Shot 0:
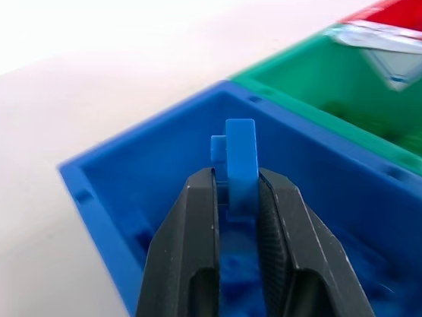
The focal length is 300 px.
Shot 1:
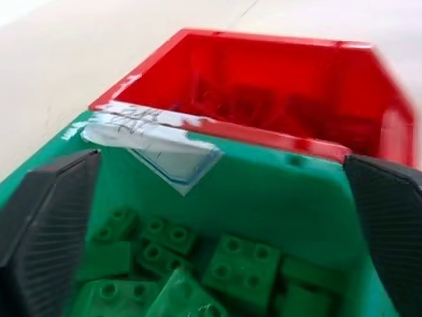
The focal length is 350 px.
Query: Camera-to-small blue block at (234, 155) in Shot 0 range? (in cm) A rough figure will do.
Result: About 9 centimetres.
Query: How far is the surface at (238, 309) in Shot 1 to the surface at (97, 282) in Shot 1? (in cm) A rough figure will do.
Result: Looks like 7 centimetres.
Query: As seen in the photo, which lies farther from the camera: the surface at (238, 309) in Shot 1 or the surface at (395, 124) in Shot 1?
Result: The surface at (395, 124) in Shot 1 is farther.
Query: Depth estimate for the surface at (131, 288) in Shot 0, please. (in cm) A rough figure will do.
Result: Approximately 11 centimetres.
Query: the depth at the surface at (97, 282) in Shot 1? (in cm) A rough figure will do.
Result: Around 18 centimetres.
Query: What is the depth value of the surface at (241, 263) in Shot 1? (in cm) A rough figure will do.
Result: 18 centimetres.
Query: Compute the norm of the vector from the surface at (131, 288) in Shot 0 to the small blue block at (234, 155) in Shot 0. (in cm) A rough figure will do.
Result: ~6 centimetres
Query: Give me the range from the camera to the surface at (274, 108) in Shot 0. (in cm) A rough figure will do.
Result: 17 centimetres.
